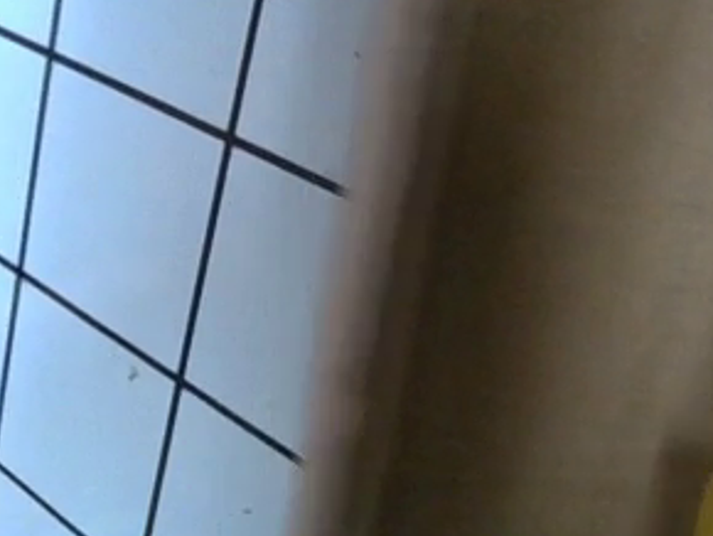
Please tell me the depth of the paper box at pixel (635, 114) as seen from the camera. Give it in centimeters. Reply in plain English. Measured from the camera, the paper box at pixel (635, 114) is 9.9 centimeters away.
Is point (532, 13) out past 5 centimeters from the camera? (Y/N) Y
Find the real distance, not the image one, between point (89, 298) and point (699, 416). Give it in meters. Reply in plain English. Point (699, 416) lies at a distance from point (89, 298) of about 0.327 meters.
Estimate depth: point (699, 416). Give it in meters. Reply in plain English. Point (699, 416) lies at roughly 0.107 meters from the camera.
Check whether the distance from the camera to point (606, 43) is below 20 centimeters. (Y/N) Y
